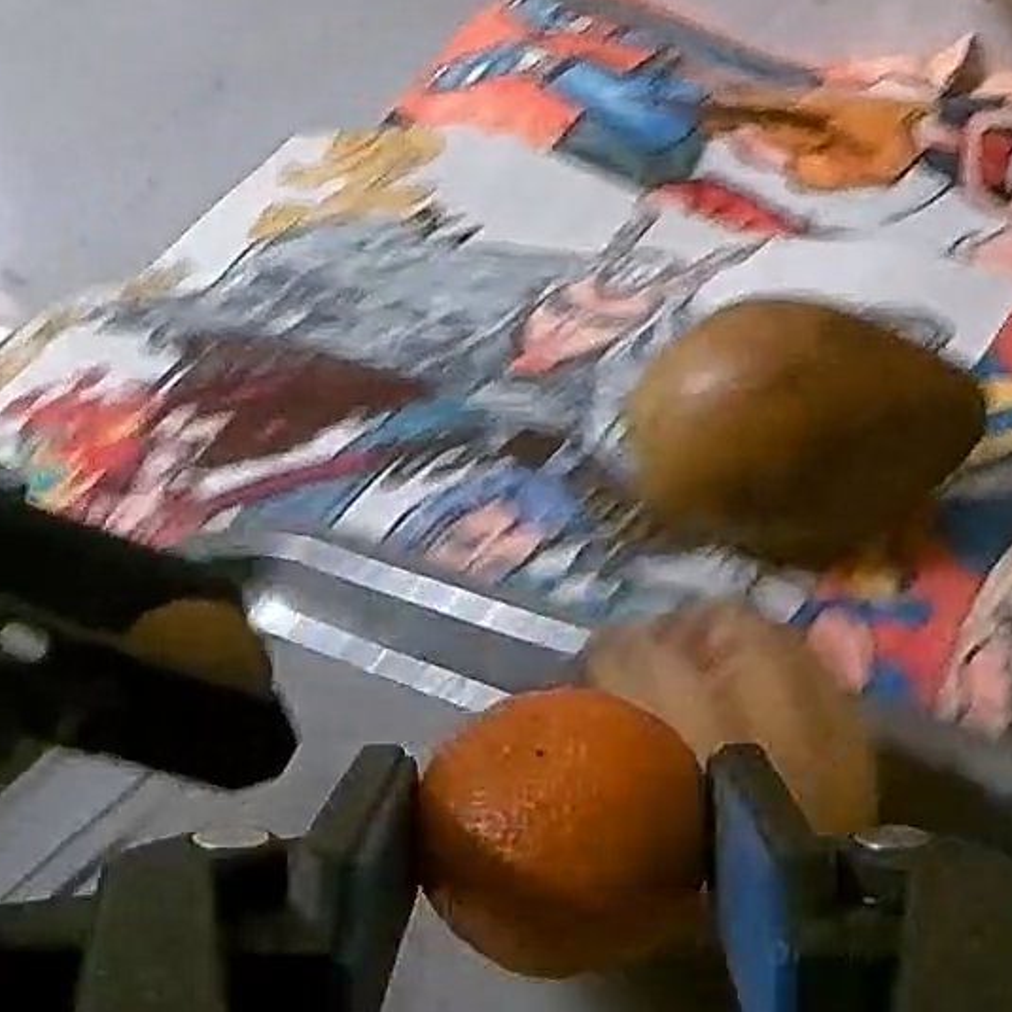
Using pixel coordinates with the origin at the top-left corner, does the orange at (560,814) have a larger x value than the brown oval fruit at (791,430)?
No
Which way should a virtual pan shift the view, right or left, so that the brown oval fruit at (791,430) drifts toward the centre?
Right
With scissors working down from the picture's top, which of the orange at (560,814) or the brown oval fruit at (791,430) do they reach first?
The brown oval fruit
